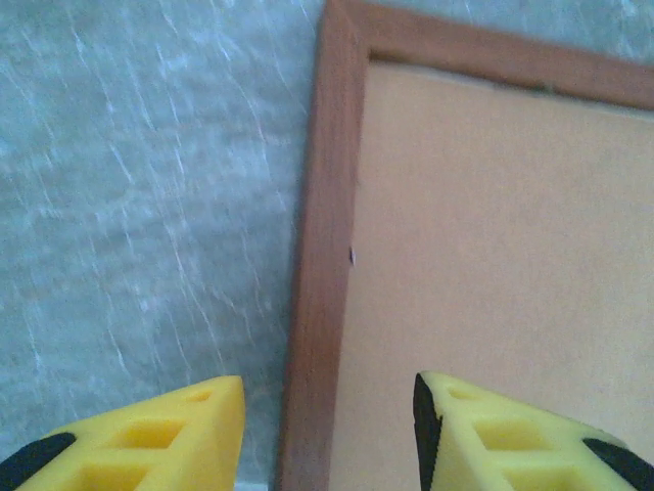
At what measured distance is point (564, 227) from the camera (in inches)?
6.22

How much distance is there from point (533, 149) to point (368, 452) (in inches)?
5.10

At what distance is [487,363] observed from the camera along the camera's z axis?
0.151 meters

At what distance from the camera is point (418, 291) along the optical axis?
0.477 feet

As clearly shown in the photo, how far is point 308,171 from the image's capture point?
13.5 cm

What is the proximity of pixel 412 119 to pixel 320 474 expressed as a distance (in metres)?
0.128

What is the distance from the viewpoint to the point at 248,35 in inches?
5.23

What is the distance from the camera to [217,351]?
0.131m

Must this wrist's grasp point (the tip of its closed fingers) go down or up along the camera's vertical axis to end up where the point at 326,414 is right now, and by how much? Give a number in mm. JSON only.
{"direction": "down", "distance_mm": 21}

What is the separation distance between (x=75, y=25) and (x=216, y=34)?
0.042 metres

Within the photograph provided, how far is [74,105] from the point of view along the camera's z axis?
0.122m

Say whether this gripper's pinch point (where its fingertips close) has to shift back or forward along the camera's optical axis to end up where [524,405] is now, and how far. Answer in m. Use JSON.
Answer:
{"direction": "back", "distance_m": 0.021}

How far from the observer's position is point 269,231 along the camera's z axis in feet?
0.442

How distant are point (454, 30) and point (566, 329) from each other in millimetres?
122

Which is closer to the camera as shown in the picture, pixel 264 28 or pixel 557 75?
pixel 264 28

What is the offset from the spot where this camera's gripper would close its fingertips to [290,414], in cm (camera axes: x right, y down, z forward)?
(-1.1, 2.0, 3.7)

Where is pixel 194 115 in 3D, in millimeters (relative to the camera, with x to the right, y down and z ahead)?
(-41, -42, 129)

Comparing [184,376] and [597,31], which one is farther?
[597,31]

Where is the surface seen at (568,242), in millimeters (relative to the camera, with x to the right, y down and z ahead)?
(98, -1, 158)

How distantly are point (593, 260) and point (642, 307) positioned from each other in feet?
0.103

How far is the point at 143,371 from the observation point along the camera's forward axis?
0.127 m

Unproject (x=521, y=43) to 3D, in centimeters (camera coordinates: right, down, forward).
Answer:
(7.5, -7.6, 15.0)

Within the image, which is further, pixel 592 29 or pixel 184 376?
pixel 592 29

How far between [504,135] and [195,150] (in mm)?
113

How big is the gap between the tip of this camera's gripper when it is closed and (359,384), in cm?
5.1
